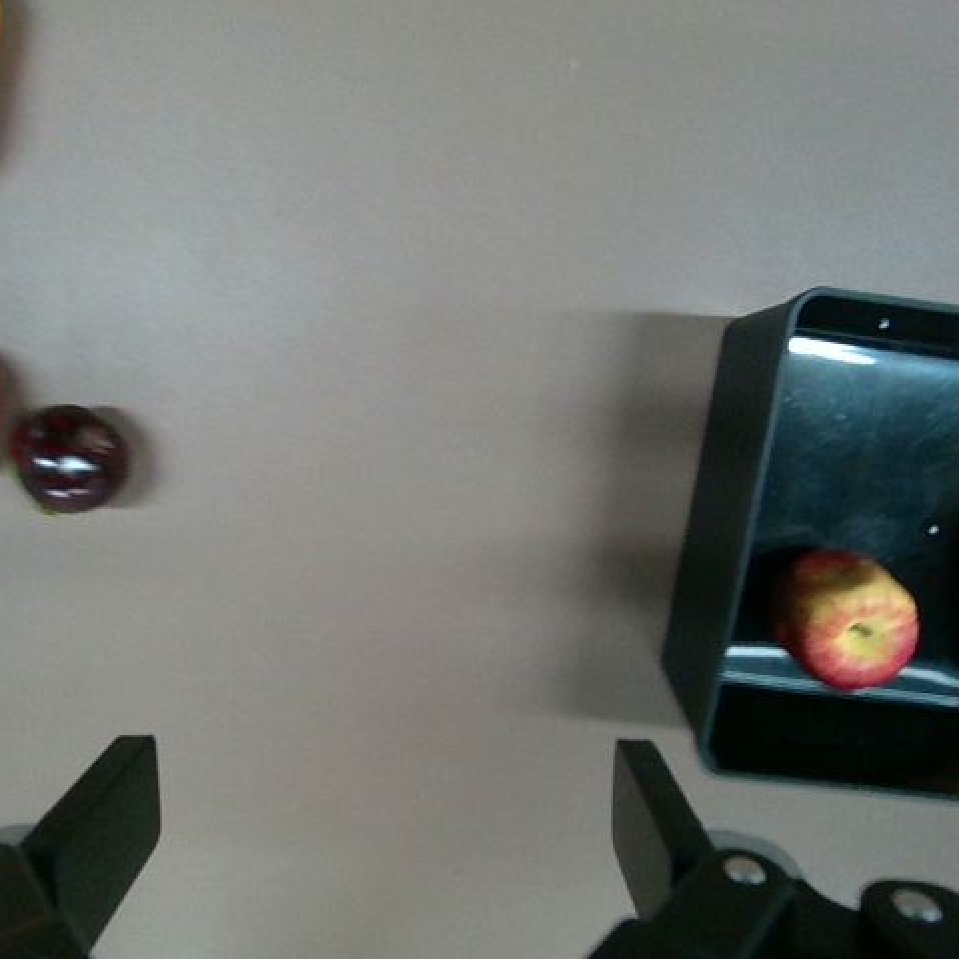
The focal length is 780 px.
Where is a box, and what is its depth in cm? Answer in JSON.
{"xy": [864, 418], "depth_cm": 45.4}
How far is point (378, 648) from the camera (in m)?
0.480
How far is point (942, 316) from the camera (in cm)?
35.7
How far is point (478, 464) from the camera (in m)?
0.459
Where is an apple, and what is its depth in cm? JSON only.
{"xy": [848, 620], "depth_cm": 40.9}
